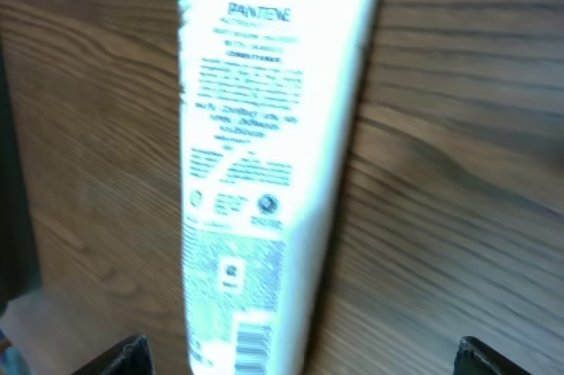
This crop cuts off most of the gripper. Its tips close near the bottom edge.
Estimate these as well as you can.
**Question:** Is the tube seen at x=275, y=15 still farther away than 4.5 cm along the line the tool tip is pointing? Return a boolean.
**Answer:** True

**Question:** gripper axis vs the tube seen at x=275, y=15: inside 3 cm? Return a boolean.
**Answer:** False

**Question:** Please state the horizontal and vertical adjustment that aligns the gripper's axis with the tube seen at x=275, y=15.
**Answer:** Left by 0.8 cm, then up by 6.7 cm

